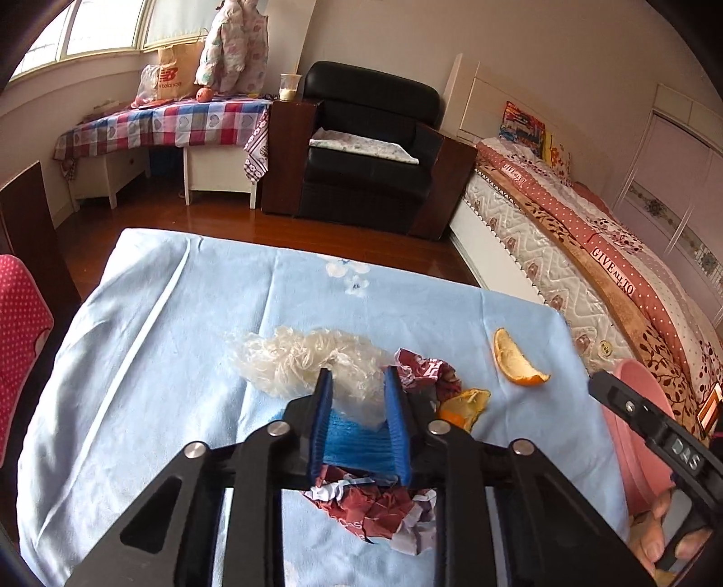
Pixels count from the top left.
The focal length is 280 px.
**Between the black armchair at <368, 174> and the light blue cloth-covered table at <180, 342>, which is nearer the lens? Tell me briefly.**
The light blue cloth-covered table, it seems.

**How far does the camera sit from the small orange peel at <465, 404>? Answer in a sentence.**
It's about 18.3 cm away.

**For the log: distance between the light blue cloth-covered table at <180, 342> and the black armchair at <368, 174>? Tell me briefly.**
Around 108.2 cm.

**how far is the patterned quilt at <587, 216> from the small orange peel at <465, 404> in real life
Tell me briefly.**
About 97.3 cm.

**The spot at <242, 201> is less than 200 cm from camera, true? Write 1 for yes and 0 for no.**
1

**Is the checked cloth at <171, 121> nearer the camera than the larger orange peel at <515, 361>, or is it the reverse? Tell me briefly.**
The larger orange peel, by the look of it.

**Is it the case that the patterned quilt at <587, 216> is closer to the camera than the spot at <387, 184>? Write 1 for yes and 0 for no.**
1

**Give me the depth of the spot at <232, 311>. Answer in a sentence.**
Its depth is about 20.1 cm.

